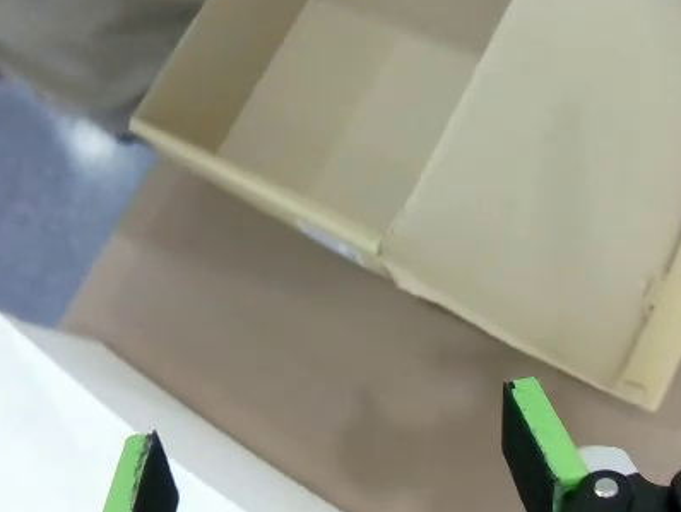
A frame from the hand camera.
- At what distance from the camera does the spot at (269, 375) appear? Answer in centimeters. Round it.
= 49
- distance from camera to the spot at (509, 273)? Answer in centimeters. Round it.
= 38
- Can you tell how far the spot at (358, 504) is from the camera? Answer in centimeters. Round it.
= 45
- Estimate depth: the spot at (146, 117). Answer in centimeters. Round it.
= 44
